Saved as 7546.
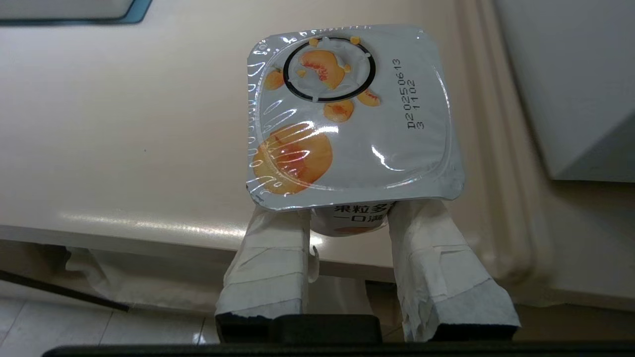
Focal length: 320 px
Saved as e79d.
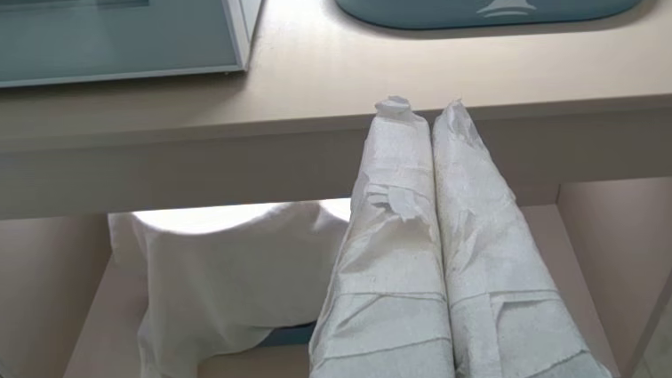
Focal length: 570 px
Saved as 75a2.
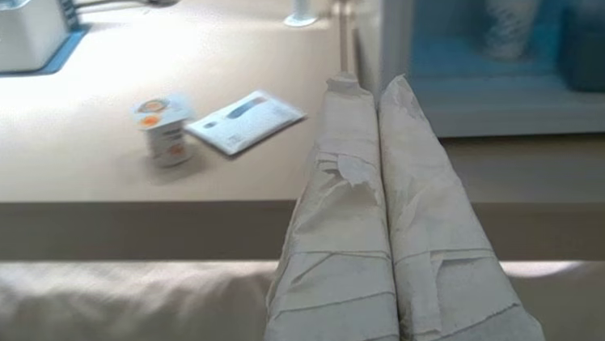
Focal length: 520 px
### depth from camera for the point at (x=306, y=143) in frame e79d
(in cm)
49.4 cm, roughly.

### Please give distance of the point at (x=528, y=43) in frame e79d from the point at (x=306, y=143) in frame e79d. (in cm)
Straight line: 23.1 cm.

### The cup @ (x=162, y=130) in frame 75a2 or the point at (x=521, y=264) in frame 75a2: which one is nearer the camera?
The closer one is the cup @ (x=162, y=130) in frame 75a2.

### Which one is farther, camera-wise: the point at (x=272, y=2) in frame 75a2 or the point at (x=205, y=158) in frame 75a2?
Looks like the point at (x=272, y=2) in frame 75a2.

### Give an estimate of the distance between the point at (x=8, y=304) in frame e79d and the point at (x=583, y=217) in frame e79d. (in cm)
Somewhere around 84.3 cm.

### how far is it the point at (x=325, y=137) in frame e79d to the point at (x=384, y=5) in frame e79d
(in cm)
About 16.2 cm.

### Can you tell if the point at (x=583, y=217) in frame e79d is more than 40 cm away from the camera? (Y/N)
Y

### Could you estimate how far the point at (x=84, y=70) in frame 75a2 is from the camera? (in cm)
The depth is 83.0 cm.

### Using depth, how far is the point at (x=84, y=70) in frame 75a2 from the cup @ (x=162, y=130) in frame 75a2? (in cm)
Straight line: 32.9 cm.

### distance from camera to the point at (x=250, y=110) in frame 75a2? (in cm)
The point at (x=250, y=110) in frame 75a2 sits about 69.8 cm away.

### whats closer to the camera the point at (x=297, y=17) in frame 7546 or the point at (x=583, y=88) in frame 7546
The point at (x=583, y=88) in frame 7546, I think.

